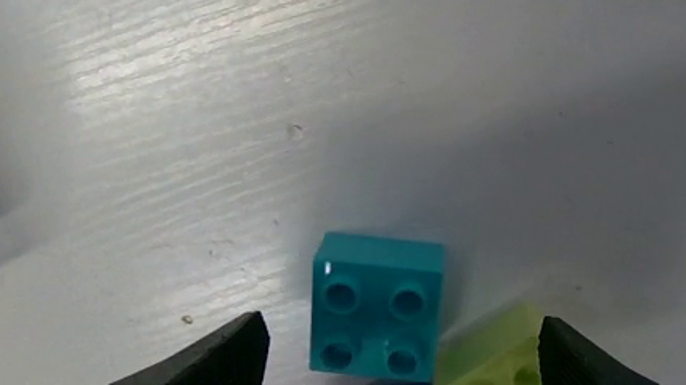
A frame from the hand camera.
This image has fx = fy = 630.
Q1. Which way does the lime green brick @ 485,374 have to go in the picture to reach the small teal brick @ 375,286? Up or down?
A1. up

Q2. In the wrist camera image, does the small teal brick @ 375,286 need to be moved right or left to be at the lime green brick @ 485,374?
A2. right

